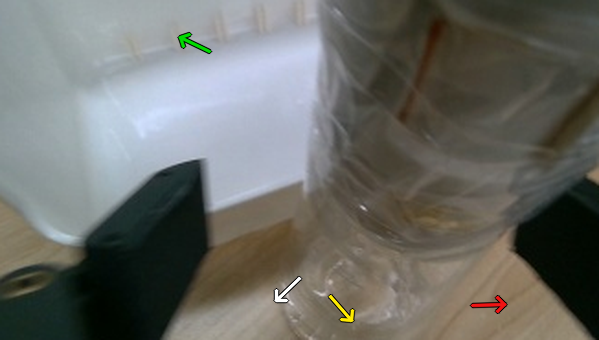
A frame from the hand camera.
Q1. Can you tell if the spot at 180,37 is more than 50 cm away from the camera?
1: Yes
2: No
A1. 2

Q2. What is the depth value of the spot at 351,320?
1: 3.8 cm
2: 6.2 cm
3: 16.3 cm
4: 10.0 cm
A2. 3

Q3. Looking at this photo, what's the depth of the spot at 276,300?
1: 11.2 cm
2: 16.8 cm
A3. 2

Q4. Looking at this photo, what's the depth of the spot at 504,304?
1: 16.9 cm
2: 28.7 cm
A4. 1

